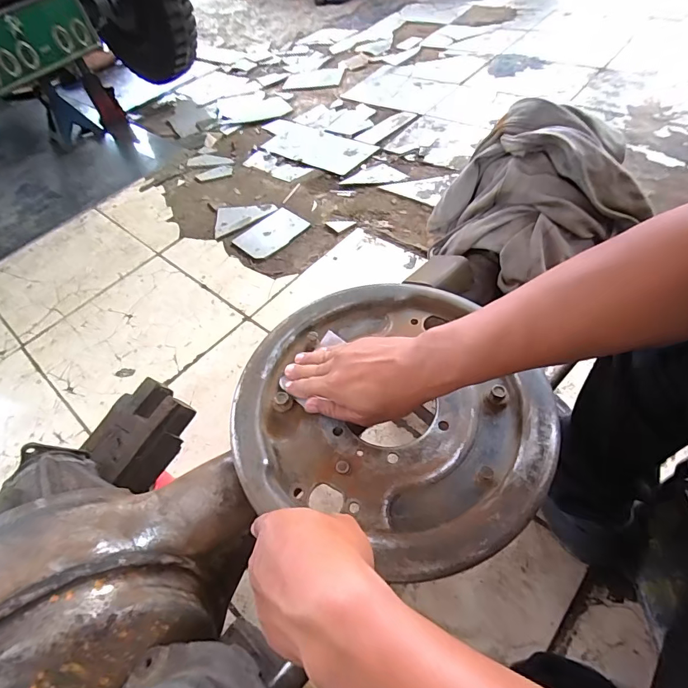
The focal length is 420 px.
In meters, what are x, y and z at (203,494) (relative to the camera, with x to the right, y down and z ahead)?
(-0.127, 0.135, 0.376)

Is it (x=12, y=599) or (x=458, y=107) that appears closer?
(x=12, y=599)

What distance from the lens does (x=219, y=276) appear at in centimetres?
105.4

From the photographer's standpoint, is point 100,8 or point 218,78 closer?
point 100,8

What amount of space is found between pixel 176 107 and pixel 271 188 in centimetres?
70.0

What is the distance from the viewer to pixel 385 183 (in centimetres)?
119.6

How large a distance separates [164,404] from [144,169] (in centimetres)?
114.8

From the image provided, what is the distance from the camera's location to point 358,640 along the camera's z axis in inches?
7.31

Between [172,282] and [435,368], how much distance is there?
0.896 metres

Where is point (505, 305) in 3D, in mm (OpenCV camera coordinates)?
(121, -29, 311)

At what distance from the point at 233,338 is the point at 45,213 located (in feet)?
2.659

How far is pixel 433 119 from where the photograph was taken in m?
1.355

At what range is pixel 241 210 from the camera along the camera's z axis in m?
1.206

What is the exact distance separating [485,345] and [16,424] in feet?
3.096

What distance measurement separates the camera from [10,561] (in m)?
0.293

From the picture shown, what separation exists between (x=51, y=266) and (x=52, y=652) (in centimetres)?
111.4

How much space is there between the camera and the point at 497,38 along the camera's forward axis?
1.591m

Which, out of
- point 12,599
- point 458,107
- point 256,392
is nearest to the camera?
point 12,599

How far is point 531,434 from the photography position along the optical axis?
36.6 centimetres

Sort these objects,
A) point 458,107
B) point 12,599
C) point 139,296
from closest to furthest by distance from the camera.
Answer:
point 12,599 < point 139,296 < point 458,107

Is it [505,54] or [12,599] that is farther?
[505,54]

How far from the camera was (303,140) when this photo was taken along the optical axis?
139.8 centimetres

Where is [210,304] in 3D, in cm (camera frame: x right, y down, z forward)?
(-32.2, -9.5, 100.0)
